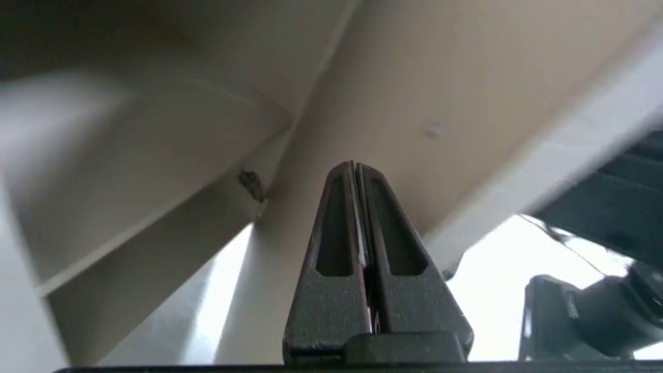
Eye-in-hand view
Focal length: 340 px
Operator: Range to pixel [252, 93] (inches)? Digits only.
Robot: 20.4
Operator: What is the true 3D distance from pixel [198, 320] to pixel [183, 273] (inches)? Digits only.
Robot: 4.8
Operator: Pixel [198, 320] — depth (inches)? Digits only.
Robot: 25.4
Operator: How much larger is the depth of pixel [200, 37] than that of pixel [350, 38] (inches)? Digits only.
Robot: 4.1
Operator: How far from pixel [217, 317] is pixel [252, 93] (inches)? Digits only.
Robot: 17.3
